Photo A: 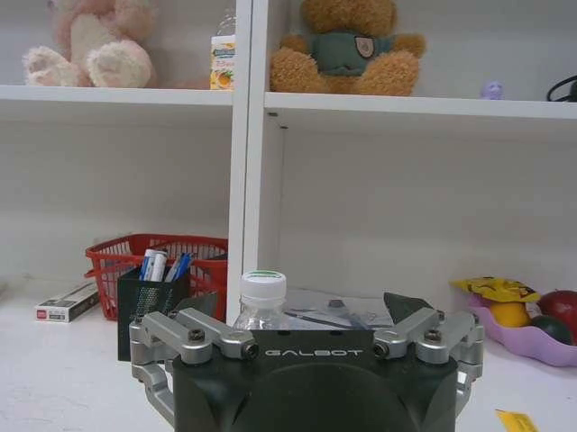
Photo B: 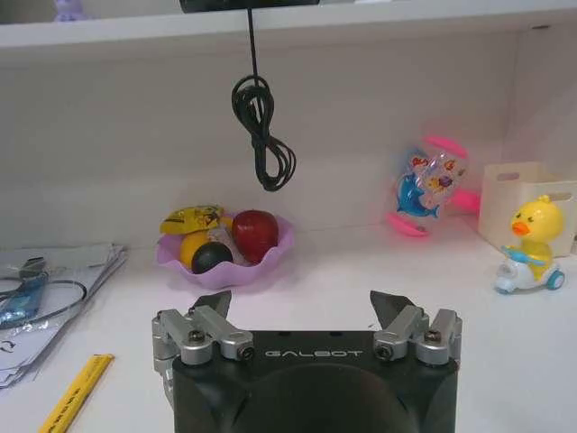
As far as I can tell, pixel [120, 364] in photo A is 444 mm from the camera.
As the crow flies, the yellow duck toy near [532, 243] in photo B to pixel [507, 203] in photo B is 105 mm.
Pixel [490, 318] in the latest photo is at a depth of 416 mm.
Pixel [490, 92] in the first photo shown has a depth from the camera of 470 mm.
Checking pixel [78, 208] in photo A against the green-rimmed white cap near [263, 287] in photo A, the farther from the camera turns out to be pixel [78, 208] in photo A.
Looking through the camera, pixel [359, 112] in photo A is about 427 mm away.
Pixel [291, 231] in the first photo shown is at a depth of 681 mm.
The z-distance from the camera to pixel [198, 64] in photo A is 658 mm.
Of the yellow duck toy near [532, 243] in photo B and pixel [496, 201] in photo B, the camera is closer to the yellow duck toy near [532, 243] in photo B.
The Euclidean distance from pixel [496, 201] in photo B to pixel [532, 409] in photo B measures 341 mm.
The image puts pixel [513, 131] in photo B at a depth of 637 mm.
